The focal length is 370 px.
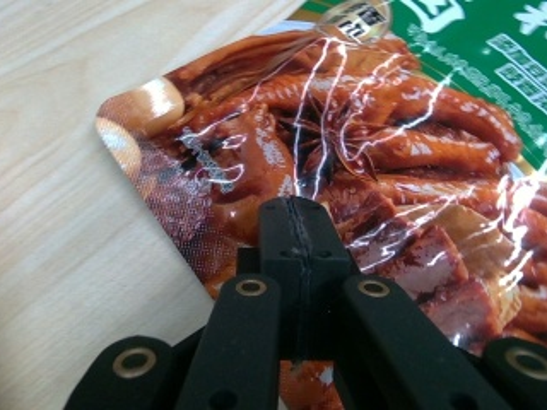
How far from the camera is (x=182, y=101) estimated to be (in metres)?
0.111

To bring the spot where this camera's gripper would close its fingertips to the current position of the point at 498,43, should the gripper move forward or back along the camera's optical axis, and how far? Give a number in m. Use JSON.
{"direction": "forward", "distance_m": 0.031}

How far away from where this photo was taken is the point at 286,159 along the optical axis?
0.338ft

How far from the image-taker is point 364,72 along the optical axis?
0.386 ft

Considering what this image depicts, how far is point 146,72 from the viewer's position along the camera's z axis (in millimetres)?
136

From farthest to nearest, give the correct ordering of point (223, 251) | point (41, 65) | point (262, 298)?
point (41, 65) > point (223, 251) > point (262, 298)

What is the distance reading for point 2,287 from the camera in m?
0.110

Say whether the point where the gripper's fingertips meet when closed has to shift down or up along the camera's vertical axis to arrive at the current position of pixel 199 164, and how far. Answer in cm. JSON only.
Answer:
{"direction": "up", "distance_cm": 1.9}

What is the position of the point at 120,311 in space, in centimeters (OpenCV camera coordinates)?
(-4.6, 3.2, 10.9)

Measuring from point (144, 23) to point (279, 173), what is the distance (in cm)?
9.2

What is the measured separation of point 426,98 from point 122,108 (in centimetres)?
10.0

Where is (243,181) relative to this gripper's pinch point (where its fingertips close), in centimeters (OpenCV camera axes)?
(-1.2, -1.4, -1.5)

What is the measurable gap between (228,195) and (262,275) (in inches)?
1.18

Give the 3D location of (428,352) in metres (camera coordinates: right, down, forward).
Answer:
(0.023, 0.022, 0.056)

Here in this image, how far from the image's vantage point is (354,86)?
0.372 feet

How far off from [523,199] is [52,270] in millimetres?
138

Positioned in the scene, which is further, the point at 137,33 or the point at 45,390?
the point at 137,33

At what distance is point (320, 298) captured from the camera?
0.079 meters

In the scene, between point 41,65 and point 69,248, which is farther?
point 41,65

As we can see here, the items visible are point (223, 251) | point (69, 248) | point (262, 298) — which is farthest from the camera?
point (69, 248)

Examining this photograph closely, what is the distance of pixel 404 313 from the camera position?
0.066 metres

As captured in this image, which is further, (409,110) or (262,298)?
(409,110)

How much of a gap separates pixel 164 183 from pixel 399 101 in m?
0.074

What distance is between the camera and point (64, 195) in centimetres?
12.0

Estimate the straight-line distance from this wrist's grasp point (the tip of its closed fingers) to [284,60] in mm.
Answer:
54

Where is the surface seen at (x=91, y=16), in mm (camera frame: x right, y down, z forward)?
(-72, -75, 143)
